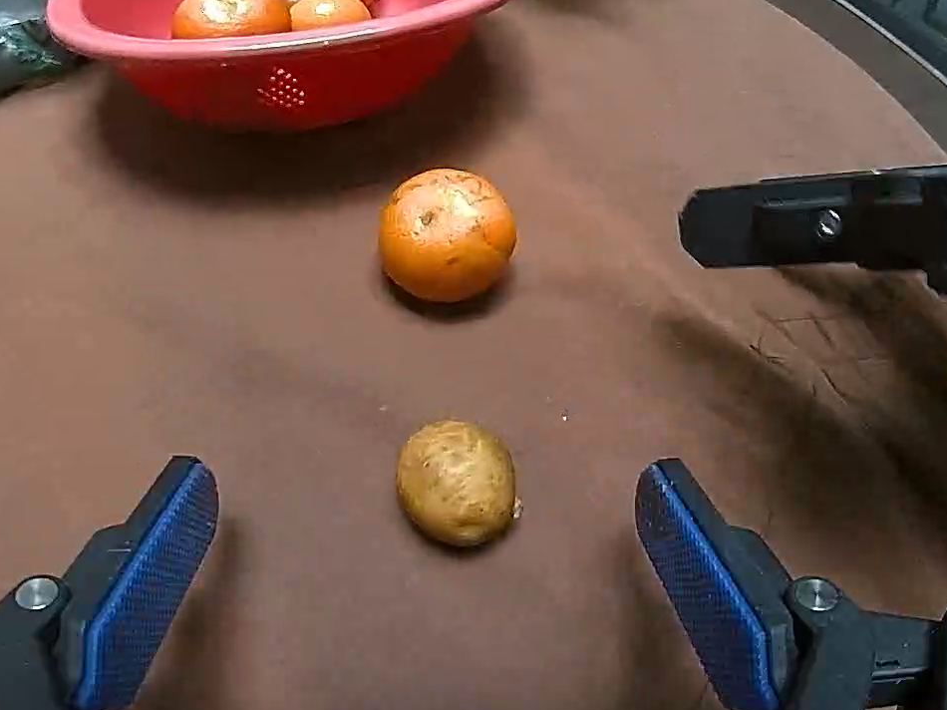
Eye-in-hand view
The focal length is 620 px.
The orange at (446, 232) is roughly 3.6 cm across.
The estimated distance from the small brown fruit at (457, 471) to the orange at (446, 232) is 6.2 cm.
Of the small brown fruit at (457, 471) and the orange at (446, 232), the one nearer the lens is the small brown fruit.
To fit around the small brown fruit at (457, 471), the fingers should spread 2.4 cm.
